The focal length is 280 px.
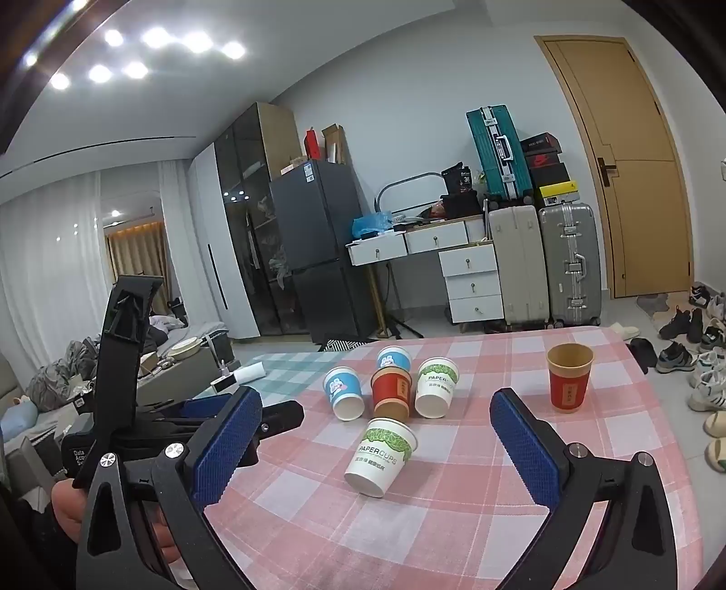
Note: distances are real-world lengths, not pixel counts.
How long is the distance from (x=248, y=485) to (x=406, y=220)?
1.853 metres

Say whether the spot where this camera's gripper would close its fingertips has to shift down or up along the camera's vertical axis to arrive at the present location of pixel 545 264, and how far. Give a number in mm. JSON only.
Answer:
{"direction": "up", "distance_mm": 338}

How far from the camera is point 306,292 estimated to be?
7.403ft

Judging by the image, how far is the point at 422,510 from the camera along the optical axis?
25.5 cm

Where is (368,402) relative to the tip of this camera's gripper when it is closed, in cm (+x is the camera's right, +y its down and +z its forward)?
(-1.3, 13.0, 38.7)

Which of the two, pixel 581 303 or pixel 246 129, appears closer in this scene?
pixel 581 303

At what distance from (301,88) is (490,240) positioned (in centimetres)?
254.4

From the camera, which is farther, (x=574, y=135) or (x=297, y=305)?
(x=297, y=305)

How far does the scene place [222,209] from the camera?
2.534m

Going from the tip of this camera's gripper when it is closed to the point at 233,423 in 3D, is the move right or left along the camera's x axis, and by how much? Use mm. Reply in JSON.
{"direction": "left", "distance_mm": 51}

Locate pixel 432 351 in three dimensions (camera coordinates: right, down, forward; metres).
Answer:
(0.141, 0.086, 0.664)

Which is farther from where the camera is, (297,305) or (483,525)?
(297,305)

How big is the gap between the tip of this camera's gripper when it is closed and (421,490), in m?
0.241

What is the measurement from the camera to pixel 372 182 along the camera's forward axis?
222.3cm

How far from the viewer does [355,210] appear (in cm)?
224.6

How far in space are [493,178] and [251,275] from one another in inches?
94.12

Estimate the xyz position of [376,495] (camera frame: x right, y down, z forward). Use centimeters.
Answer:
(0.2, 21.7, 28.7)

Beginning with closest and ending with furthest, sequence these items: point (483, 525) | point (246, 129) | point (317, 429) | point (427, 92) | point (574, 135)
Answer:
point (483, 525) < point (317, 429) < point (574, 135) < point (427, 92) < point (246, 129)

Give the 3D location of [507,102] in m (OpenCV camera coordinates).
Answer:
(1.026, -1.650, 1.504)

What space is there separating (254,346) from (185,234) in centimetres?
166.2

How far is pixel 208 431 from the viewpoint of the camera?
0.076 m

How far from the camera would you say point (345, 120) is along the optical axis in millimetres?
2136

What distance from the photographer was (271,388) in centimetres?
88.5

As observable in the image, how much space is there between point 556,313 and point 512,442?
174.0 cm

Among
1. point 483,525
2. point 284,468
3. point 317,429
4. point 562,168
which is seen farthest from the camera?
point 562,168

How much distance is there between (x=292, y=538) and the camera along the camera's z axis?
24.1cm

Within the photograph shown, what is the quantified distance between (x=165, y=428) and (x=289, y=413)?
8.5cm
